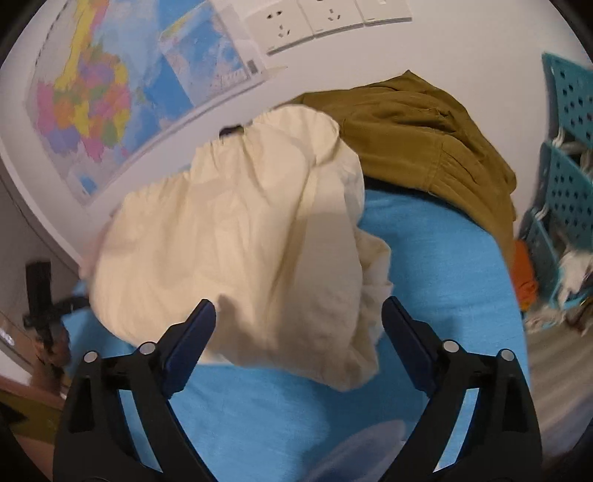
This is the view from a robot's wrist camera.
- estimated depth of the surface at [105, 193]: 56.9 cm
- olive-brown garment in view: yes
